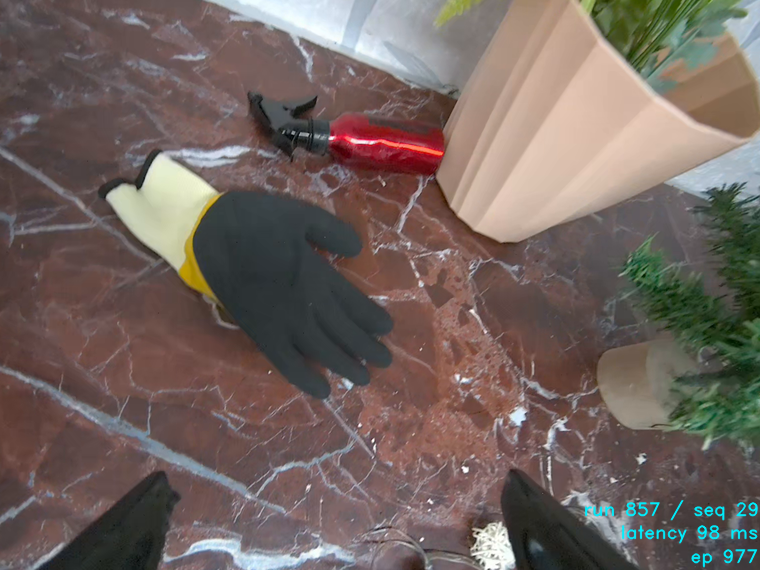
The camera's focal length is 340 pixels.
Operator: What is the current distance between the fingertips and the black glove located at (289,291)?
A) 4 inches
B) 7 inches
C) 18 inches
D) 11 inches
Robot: B)
